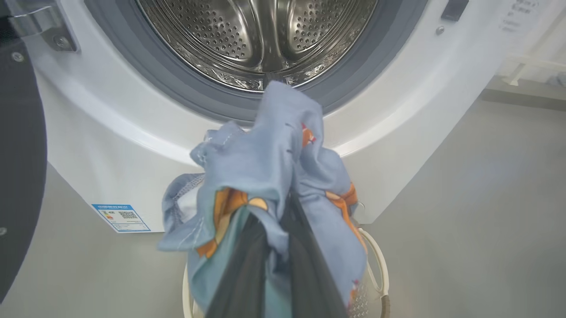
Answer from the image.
[INFO] pixel 130,279 observed depth: 40.5 cm.
[INFO] camera depth of pixel 146,61: 22.4 cm.
[INFO] camera depth of pixel 379,164: 37.7 cm.
[INFO] straight-line distance pixel 372,283 to pixel 146,61: 44.3 cm.
[INFO] deeper of pixel 157,295 and pixel 337,104: Pixel 157,295.
[INFO] pixel 372,283 or pixel 131,258 farther away: Pixel 131,258.
[INFO] pixel 130,279 to pixel 131,258 straight line: 4.3 cm.
